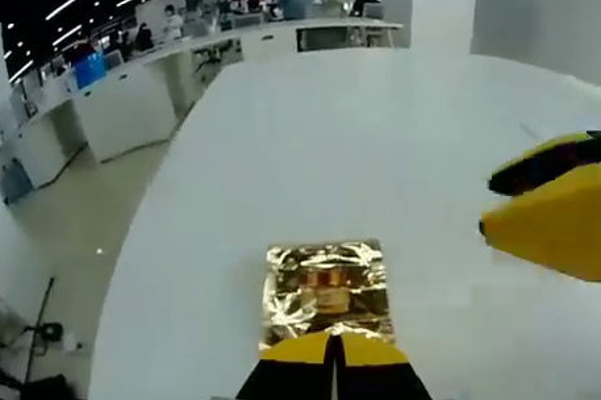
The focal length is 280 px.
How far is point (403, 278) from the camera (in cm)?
14.4
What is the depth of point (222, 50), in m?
3.227
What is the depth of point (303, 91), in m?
0.387
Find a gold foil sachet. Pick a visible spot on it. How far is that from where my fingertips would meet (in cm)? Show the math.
Where the fingertips would meet: at (330, 313), depth ≈ 12.4 cm
Gold foil sachet: at (321, 286), depth ≈ 14.3 cm
Ahead = object depth - fingertip depth = 14.3 - 12.4 = 1.9 cm
Right of the fingertips ≈ -0.5 cm
Down from the fingertips ≈ -0.8 cm
Distance = sqrt(ahead^2 + right^2 + down^2) = sqrt(1.9^2 + (-0.5)^2 + (-0.8)^2) = 2.1 cm
